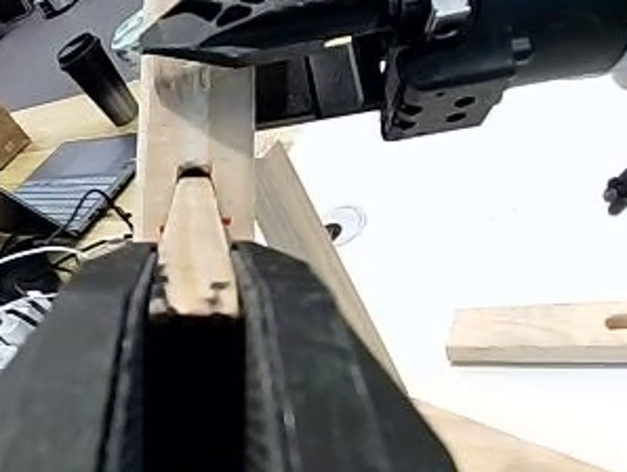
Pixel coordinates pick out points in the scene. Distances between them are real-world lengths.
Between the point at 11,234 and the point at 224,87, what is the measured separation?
967mm

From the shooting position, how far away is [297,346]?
0.230ft

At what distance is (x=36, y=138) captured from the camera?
1353mm

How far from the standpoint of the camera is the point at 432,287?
547 millimetres

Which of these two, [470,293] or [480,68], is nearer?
[480,68]

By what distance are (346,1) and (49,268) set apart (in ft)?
2.59

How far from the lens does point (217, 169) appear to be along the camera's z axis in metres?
0.16

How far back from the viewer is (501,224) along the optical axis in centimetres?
56.7

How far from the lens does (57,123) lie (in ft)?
4.43

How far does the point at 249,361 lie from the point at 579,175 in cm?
54.7

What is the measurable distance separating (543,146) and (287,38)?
479mm

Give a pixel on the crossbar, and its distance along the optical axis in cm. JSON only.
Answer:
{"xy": [196, 249], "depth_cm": 9.2}

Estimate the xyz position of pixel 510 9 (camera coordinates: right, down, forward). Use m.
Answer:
(0.055, -0.065, 0.199)

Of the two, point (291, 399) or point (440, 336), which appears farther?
point (440, 336)

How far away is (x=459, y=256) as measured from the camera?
560mm

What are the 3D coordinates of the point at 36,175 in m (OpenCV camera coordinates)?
(-0.534, -0.118, 1.163)

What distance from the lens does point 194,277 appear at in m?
0.09

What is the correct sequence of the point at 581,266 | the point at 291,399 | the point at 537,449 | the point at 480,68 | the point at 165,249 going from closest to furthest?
the point at 291,399 → the point at 165,249 → the point at 480,68 → the point at 537,449 → the point at 581,266
